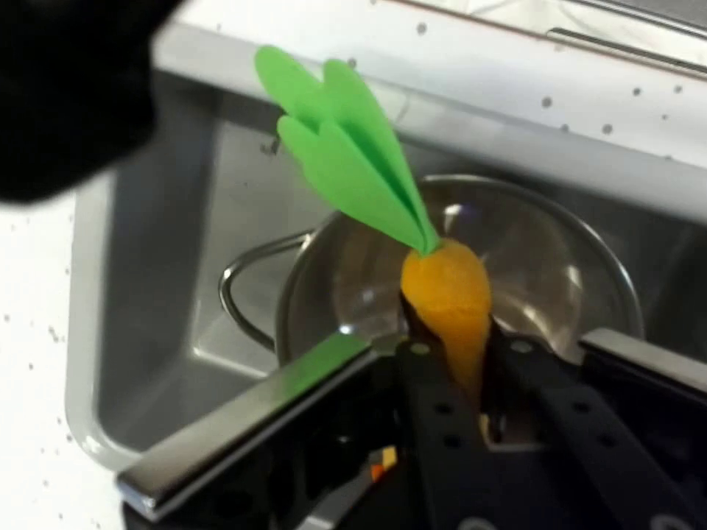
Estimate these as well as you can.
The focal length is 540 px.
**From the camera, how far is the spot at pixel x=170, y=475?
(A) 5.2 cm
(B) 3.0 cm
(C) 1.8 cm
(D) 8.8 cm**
D

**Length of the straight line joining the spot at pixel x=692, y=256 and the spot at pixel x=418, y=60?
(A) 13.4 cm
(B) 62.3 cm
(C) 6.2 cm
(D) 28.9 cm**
A

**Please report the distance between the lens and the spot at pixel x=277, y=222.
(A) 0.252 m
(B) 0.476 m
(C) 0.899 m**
A

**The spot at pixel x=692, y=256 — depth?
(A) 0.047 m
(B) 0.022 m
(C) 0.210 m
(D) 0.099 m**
C

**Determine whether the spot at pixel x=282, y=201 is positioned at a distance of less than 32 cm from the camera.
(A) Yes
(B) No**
A

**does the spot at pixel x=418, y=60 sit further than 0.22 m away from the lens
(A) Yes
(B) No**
B

